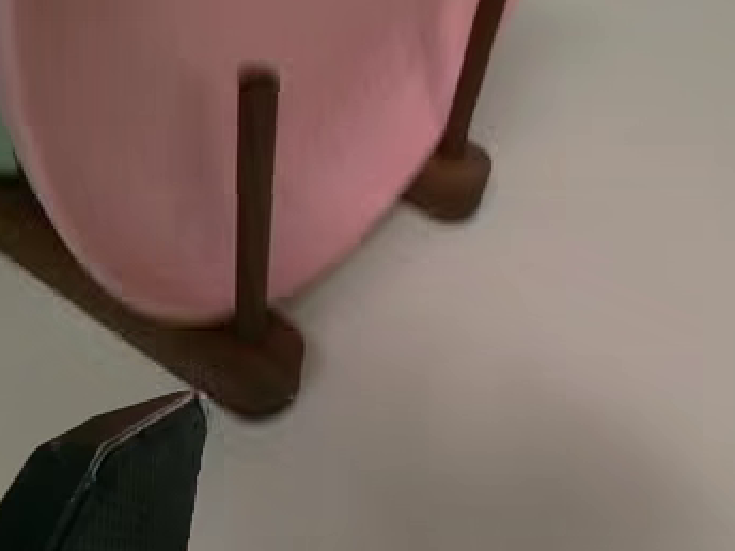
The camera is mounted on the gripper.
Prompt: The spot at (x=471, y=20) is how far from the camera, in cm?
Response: 26.9 cm, roughly.

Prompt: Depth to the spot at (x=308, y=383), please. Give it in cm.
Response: 23.1 cm, roughly.

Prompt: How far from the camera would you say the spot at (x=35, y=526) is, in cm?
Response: About 6.5 cm.

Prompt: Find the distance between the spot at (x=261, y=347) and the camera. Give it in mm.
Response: About 215 mm.

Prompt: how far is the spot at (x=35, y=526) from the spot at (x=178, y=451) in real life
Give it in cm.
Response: Close to 2.7 cm.

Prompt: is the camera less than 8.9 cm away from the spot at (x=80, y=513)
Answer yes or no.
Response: yes

